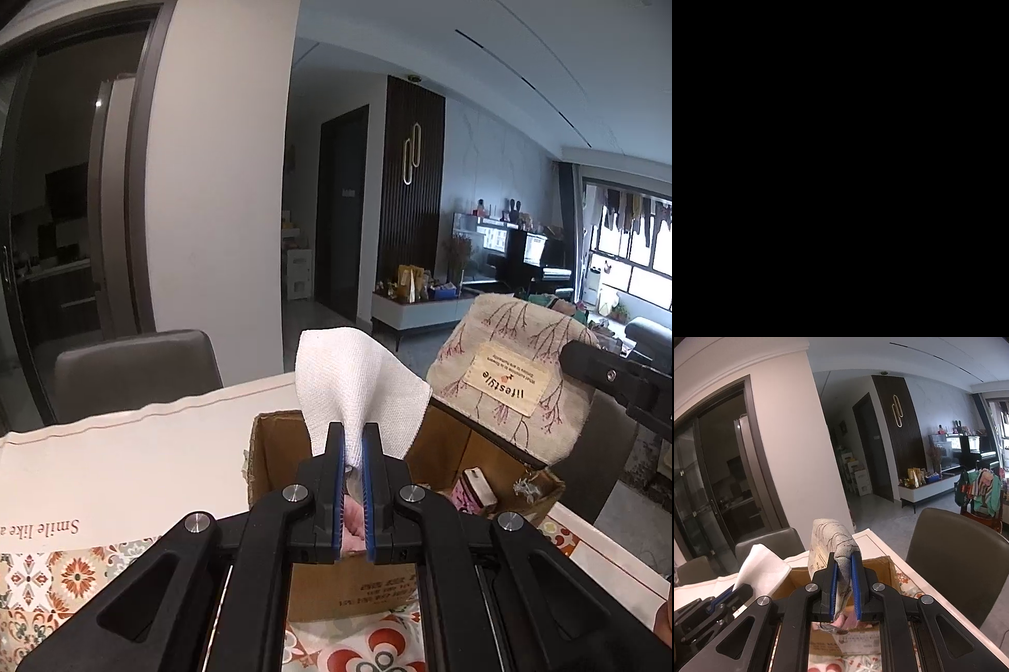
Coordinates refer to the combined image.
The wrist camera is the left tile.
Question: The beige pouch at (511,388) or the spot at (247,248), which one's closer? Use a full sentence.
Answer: From the camera's viewpoint, the closer of the spot at (247,248) and the beige pouch at (511,388) is the beige pouch at (511,388).

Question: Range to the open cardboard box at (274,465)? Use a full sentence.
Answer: The depth of the open cardboard box at (274,465) is 0.9 ft.

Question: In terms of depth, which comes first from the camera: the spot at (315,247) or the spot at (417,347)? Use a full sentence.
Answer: Comparing how far the spot at (315,247) and the spot at (417,347) are from the camera, the nearer is the spot at (417,347).

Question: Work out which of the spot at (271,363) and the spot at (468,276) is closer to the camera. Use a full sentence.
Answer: Checking the spot at (271,363) against the spot at (468,276), the one with less depth is the spot at (271,363).

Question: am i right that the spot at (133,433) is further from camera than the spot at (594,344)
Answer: Yes

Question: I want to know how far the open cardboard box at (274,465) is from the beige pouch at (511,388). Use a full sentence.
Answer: Between the open cardboard box at (274,465) and the beige pouch at (511,388), the distance is 0.8 ft.

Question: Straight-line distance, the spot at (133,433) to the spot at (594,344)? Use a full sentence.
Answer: Between the spot at (133,433) and the spot at (594,344), the distance is 1.9 ft.

